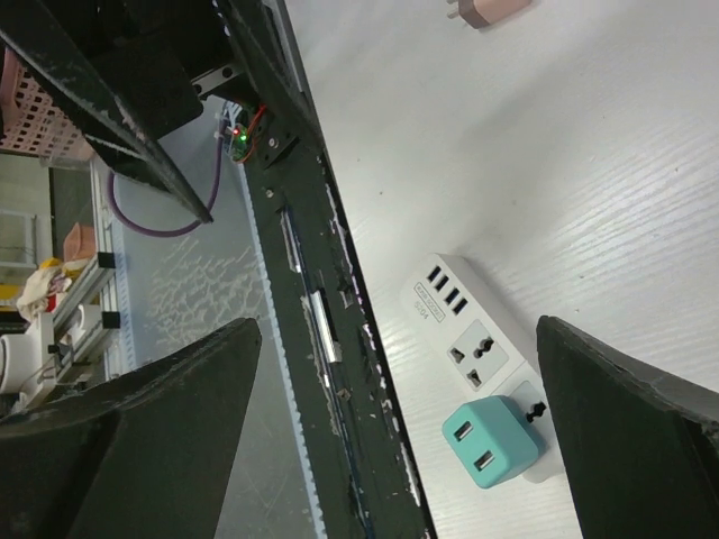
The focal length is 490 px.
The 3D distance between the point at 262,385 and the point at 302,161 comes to twenty-three centimetres.
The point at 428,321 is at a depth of thirty-three centimetres.
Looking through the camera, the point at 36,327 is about ninety-nine centimetres away.
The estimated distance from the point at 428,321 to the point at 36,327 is ninety-four centimetres.
